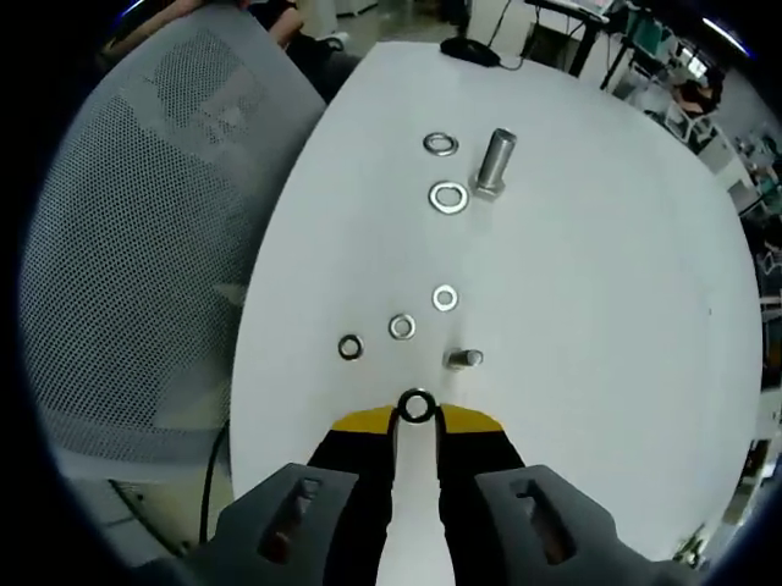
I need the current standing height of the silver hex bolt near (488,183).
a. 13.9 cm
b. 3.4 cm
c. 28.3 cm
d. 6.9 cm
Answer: d. 6.9 cm
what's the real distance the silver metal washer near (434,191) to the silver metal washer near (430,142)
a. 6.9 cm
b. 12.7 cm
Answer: a. 6.9 cm
